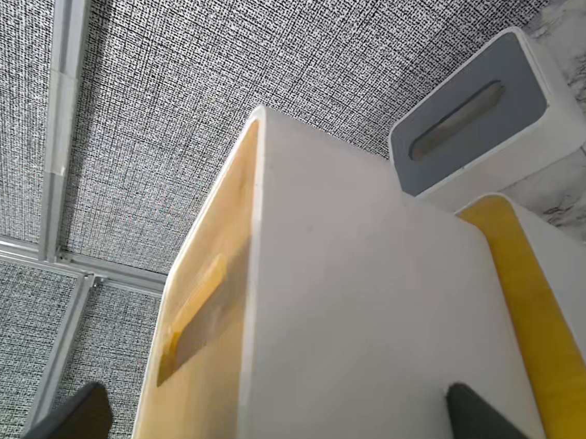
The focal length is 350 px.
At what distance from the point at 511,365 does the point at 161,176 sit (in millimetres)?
586

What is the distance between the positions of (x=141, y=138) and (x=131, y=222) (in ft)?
0.70

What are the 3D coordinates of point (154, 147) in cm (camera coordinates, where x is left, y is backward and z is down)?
(23.1, -56.6, -11.3)

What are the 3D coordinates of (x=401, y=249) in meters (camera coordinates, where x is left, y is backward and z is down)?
(-0.039, -0.128, 0.010)

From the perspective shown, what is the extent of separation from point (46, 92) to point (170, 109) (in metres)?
0.18

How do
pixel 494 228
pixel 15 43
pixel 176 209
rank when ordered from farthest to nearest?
pixel 176 209 > pixel 15 43 > pixel 494 228

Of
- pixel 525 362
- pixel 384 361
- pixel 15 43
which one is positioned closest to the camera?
pixel 384 361

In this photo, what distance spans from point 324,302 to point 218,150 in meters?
0.52

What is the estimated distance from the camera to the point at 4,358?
0.64m

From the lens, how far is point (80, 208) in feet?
2.18

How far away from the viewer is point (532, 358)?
0.476 ft

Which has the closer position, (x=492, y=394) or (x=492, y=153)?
(x=492, y=394)

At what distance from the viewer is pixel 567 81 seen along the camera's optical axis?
36.3 centimetres

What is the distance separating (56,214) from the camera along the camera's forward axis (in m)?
0.62

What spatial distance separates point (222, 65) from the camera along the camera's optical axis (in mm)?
471

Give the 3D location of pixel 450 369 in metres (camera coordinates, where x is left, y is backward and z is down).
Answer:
(-0.049, -0.112, 0.044)

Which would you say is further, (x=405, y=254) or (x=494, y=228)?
(x=494, y=228)

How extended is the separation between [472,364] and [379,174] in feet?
0.24

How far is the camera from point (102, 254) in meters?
0.77

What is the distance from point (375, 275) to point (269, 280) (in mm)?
40

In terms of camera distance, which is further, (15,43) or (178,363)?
(15,43)

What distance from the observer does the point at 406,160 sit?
44.1cm

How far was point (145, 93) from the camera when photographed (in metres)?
0.49
